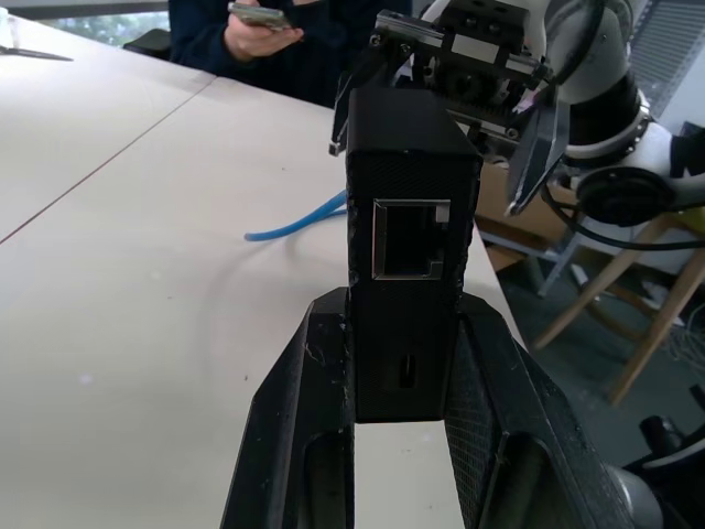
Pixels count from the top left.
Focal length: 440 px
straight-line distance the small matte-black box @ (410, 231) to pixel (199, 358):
7.8 in
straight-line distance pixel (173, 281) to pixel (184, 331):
1.8 in
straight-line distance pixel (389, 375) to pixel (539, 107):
5.1 in
